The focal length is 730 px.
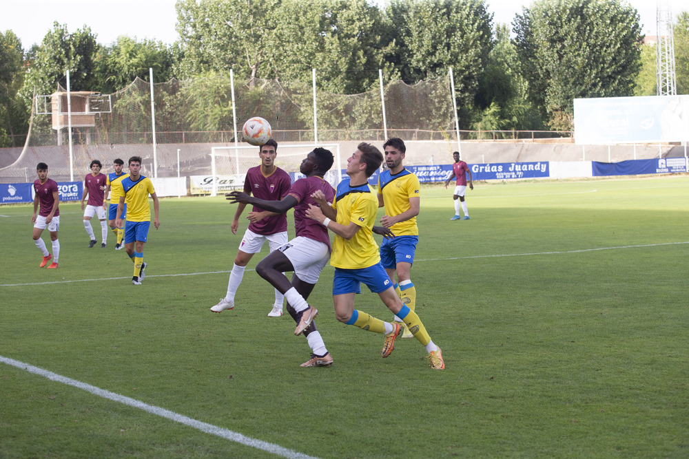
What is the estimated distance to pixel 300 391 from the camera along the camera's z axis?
5.81 meters

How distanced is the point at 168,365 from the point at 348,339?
1.98 meters

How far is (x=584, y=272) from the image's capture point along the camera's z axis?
11852 millimetres

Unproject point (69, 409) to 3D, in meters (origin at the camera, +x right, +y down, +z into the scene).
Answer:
(-2.01, 1.32, 5.36)

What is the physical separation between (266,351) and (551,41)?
220 ft

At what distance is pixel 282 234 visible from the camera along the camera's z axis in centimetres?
944

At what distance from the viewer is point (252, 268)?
13.8m

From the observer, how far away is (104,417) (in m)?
5.18

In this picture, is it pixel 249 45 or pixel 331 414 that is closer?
pixel 331 414

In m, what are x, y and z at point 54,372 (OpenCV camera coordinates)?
(-2.53, 1.25, 6.38)

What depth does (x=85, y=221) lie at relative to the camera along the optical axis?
739 inches

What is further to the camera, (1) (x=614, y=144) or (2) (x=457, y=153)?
(1) (x=614, y=144)

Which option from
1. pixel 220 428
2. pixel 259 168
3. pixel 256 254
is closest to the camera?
pixel 220 428

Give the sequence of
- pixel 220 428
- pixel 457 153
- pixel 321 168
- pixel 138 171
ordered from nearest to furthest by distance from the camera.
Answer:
pixel 220 428 < pixel 321 168 < pixel 138 171 < pixel 457 153

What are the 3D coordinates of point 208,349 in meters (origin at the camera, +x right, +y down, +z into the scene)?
(-1.35, 1.19, 7.30)

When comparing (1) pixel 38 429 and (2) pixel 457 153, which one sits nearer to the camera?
(1) pixel 38 429

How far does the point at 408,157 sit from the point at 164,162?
17137 millimetres

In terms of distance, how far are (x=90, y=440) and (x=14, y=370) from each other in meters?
2.15

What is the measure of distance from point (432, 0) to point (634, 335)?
205 ft

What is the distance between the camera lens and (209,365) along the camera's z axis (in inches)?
262

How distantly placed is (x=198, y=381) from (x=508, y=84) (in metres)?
67.3

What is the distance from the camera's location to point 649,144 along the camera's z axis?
57.5 metres

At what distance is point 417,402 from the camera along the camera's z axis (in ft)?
17.9
